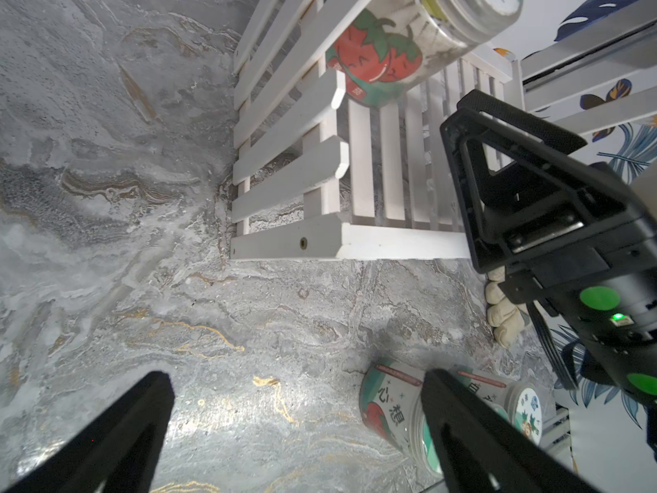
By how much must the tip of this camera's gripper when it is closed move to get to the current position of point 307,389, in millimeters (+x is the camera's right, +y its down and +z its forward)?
(-14, 100, 211)

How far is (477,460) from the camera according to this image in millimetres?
82

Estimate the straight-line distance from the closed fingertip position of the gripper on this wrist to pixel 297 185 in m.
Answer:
0.103

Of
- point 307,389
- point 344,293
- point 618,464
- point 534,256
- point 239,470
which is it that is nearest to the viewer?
point 534,256

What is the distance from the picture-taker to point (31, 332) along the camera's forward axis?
17.6cm

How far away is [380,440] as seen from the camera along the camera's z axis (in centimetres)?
36.8

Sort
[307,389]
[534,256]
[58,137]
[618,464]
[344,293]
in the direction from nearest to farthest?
[534,256] < [58,137] < [307,389] < [344,293] < [618,464]

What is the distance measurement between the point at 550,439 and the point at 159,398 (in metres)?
0.800

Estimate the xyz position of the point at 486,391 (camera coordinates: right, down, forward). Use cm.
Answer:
(21.5, 18.7, 42.1)

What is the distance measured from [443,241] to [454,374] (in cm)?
31.9

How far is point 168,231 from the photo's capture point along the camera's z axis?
0.231 m

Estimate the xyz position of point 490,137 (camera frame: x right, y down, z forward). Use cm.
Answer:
(9.0, -5.8, 16.4)

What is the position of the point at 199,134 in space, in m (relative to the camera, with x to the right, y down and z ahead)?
(-0.126, -0.102, 0.251)

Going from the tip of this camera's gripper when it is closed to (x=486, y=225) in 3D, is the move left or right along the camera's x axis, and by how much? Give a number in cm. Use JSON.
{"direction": "right", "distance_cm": 10.3}

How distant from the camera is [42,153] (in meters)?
0.181

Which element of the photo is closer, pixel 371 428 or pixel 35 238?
pixel 35 238

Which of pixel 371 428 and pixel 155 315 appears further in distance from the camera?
pixel 371 428

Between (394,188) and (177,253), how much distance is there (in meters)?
0.193

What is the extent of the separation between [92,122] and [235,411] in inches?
10.56

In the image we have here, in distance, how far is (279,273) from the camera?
29.5 cm

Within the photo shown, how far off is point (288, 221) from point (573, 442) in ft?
2.709

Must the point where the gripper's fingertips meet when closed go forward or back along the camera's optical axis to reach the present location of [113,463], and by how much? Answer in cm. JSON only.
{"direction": "back", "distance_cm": 3.1}

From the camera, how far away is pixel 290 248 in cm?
16.9

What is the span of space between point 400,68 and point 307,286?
0.218m

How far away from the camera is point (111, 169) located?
0.207 metres

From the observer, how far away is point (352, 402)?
0.345 m

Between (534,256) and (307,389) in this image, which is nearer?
(534,256)
